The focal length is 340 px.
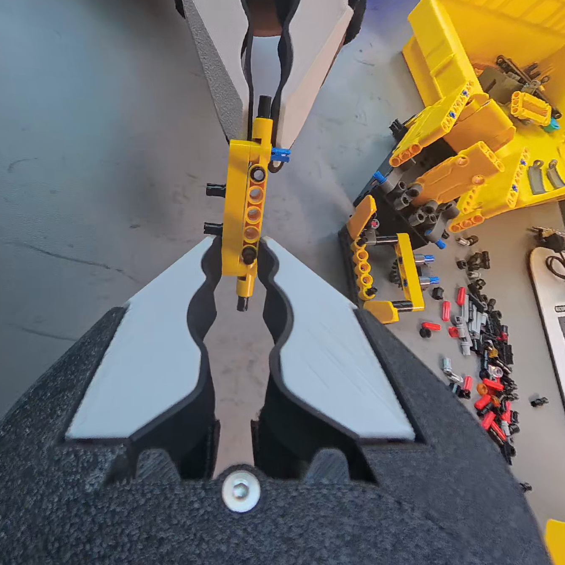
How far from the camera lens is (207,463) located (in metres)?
0.166

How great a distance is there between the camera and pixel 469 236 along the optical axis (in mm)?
331

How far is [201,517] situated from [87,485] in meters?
0.021

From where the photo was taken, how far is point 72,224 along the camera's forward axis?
158 millimetres

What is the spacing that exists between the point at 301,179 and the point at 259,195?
120 millimetres

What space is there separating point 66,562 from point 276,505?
0.029 m

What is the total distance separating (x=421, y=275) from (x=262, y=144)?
168 millimetres

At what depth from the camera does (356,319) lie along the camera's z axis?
3.69 inches

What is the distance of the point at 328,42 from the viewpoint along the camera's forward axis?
0.129 meters

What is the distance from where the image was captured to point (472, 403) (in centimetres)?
27.6

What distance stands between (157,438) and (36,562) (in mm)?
24

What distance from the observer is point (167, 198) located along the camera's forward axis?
0.188m

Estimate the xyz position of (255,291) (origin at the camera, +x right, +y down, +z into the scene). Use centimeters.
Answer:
(-1.8, 0.4, 20.3)

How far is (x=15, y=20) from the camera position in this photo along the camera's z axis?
0.165 m

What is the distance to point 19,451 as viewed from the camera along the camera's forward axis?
5.6cm

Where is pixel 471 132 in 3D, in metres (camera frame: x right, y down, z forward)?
(0.141, -0.115, 0.273)

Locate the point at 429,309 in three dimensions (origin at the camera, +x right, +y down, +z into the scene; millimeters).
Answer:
(110, 19, 278)

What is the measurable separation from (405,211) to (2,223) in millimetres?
245
